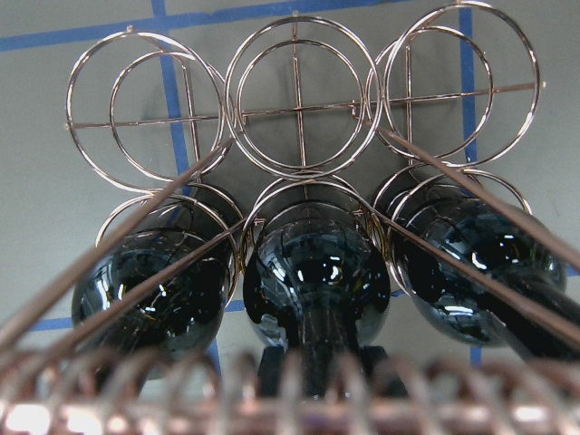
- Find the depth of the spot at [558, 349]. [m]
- 0.131 metres
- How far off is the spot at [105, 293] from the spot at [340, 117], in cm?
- 22.3 centimetres
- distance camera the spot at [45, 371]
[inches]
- 5.6 inches
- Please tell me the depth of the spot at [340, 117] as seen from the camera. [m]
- 0.337 metres
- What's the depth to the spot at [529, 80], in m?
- 0.330 metres
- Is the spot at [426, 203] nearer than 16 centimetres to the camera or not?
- No
